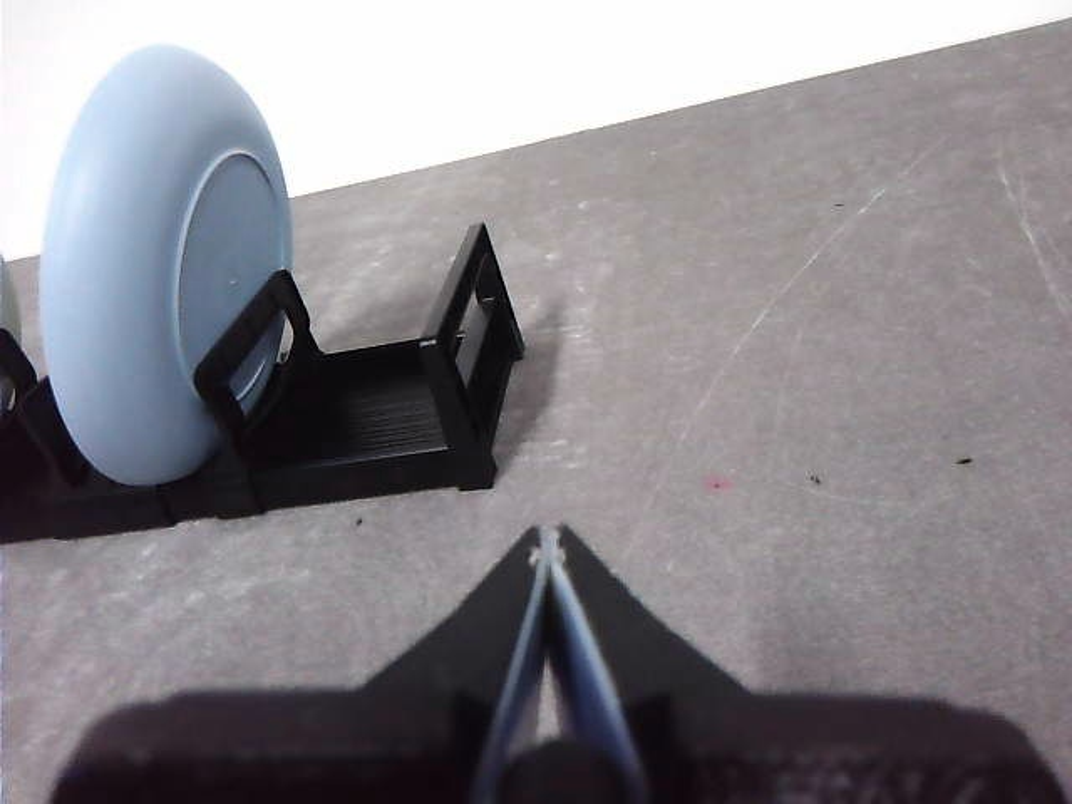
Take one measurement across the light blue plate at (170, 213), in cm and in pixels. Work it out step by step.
Real size ≈ 17.1 cm
Edges: (80, 448), (229, 78)
Size in the image = √((229 − 80)² + (448 − 78)²) = 399 px
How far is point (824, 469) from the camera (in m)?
0.295
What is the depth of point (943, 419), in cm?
30.0
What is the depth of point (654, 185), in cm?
58.2
